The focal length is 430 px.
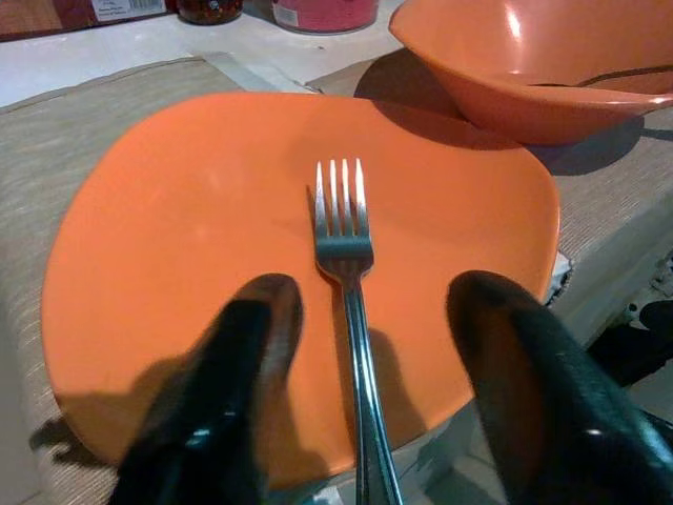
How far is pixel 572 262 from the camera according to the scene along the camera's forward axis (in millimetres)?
197

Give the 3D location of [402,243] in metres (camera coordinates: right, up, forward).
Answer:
(0.028, 0.003, 0.191)

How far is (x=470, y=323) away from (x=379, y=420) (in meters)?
0.05

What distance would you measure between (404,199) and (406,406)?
10.4 centimetres

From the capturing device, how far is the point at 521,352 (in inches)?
2.74

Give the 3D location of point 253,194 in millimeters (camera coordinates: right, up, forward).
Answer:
(-42, 28, 211)

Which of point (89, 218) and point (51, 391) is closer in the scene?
point (51, 391)

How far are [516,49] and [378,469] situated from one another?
0.949 feet

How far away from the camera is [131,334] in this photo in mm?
155

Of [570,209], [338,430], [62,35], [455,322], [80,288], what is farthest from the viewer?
[62,35]

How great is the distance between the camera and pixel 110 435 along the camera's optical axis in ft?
0.42

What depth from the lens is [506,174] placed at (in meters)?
0.21

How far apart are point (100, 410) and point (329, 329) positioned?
0.257ft

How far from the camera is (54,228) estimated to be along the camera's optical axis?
8.01 inches

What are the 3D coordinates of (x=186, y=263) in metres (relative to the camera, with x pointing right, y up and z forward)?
(-0.065, -0.005, 0.181)

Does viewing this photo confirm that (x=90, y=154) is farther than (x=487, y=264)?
Yes

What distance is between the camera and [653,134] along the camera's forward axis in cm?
26.2

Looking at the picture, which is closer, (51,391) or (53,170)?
(51,391)

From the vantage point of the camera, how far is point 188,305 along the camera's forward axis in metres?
0.17

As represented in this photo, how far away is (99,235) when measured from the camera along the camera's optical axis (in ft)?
0.61

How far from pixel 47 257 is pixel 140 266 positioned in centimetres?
4.9

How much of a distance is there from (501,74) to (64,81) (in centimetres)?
32.3

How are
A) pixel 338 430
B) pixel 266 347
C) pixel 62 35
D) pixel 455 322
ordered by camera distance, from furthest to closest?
1. pixel 62 35
2. pixel 338 430
3. pixel 455 322
4. pixel 266 347
